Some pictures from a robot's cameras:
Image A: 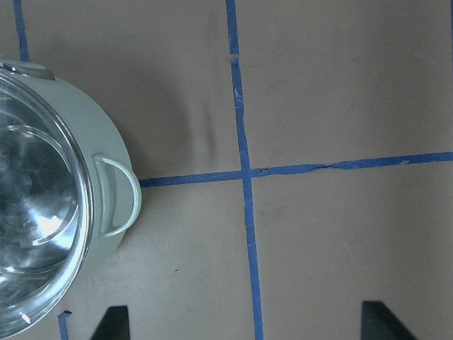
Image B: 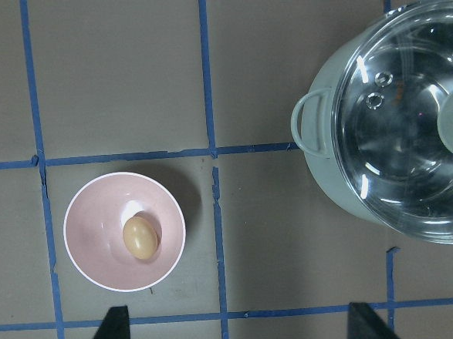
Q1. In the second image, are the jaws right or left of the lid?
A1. left

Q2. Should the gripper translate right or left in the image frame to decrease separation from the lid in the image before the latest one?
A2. left

